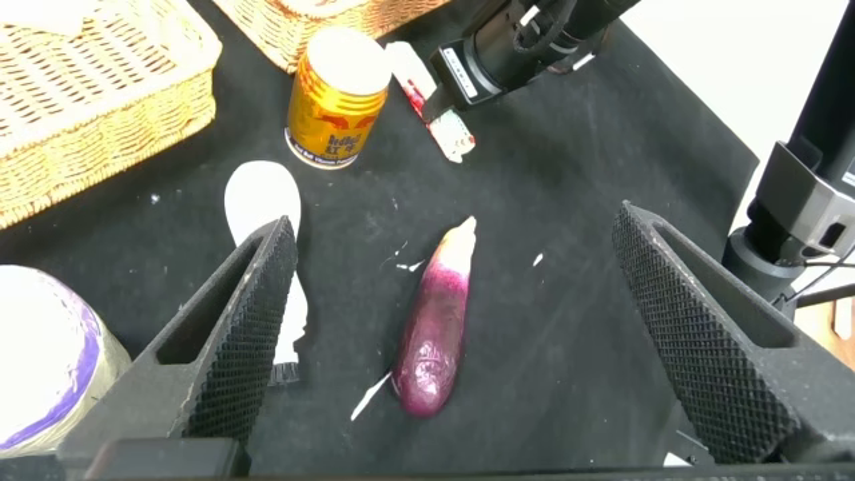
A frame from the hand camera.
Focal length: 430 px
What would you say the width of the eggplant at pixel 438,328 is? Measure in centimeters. 3.5 centimetres.
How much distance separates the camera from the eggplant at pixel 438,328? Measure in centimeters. 28.8 centimetres.
